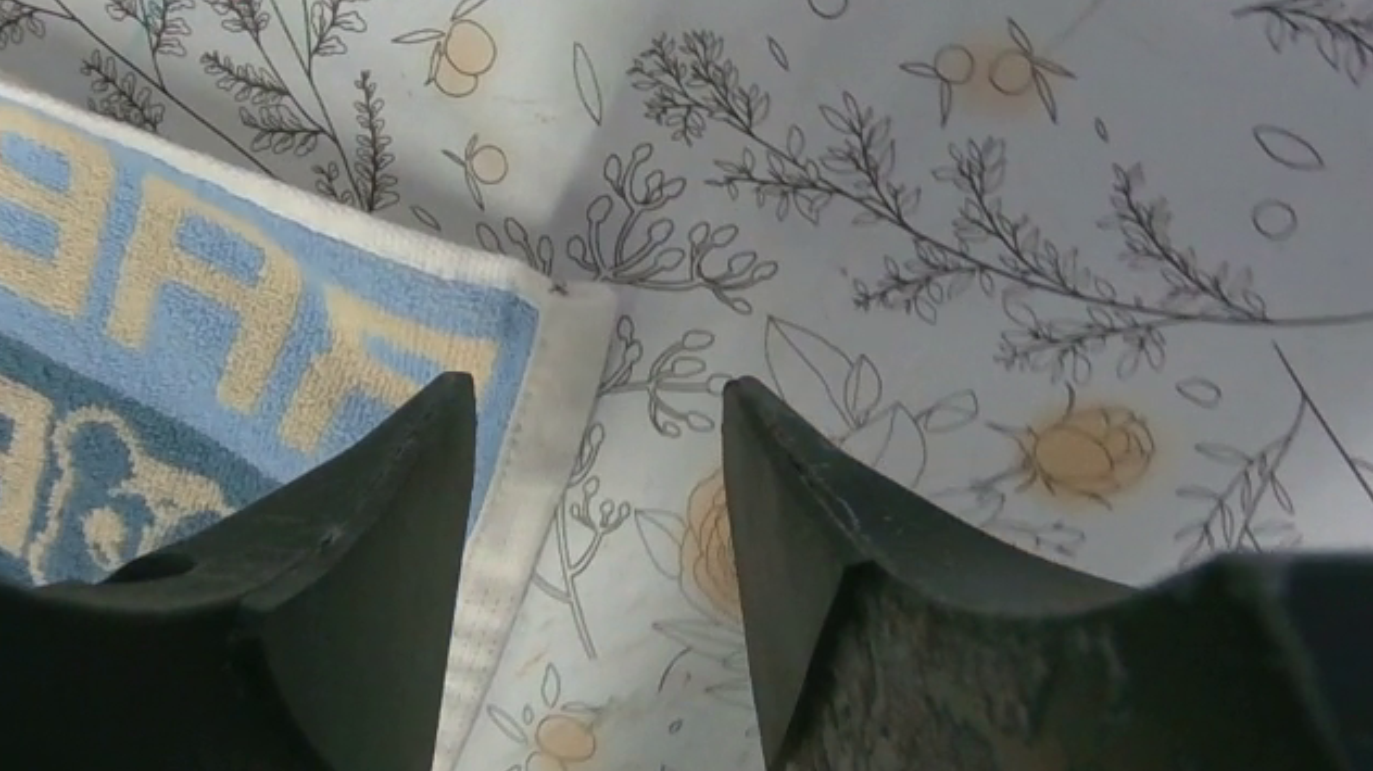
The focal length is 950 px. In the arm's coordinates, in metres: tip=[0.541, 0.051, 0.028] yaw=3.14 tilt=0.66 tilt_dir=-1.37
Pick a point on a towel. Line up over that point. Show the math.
Towel: pixel (40, 333)
Where the gripper would land: (617, 343)
Offset right in the image ≈ -0.120 m
Offset up in the image ≈ -0.004 m
Image right, in the arm's axes = (cos(yaw), sin(yaw)) = (cos(3.14), sin(3.14)) = (-1.000, 0.002)
Image up, in the arm's axes = (-sin(yaw), cos(yaw)) = (-0.002, -1.000)
Move = offset right × image right + offset up × image up = -0.120 × (-1.000, 0.002) + (-0.004) × (-0.002, -1.000) = (0.120, 0.004) m
New position = tip + move = (0.541, 0.051) + (0.120, 0.004) = (0.661, 0.055) m
Distance to move = √(0.120² + 0.004²) = 0.120 m
Already lined up (within 0.02 m)? 0.120 ≥ 0.02, so no
